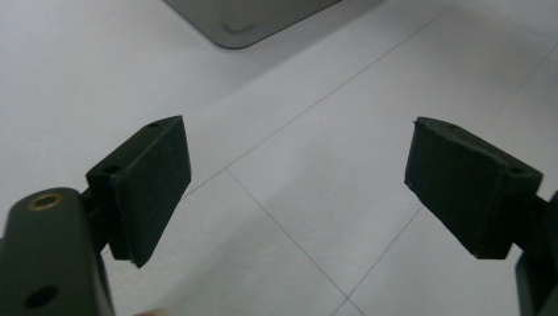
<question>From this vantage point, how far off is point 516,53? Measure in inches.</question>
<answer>about 9.7 in</answer>
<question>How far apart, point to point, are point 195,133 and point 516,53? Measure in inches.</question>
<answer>about 11.0 in</answer>
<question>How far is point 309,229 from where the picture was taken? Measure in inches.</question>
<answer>about 5.9 in</answer>
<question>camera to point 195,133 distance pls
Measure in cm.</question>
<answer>about 17.6 cm</answer>
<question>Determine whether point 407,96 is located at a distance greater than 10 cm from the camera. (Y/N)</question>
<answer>Y</answer>
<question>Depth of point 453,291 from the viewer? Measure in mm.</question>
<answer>about 137 mm</answer>
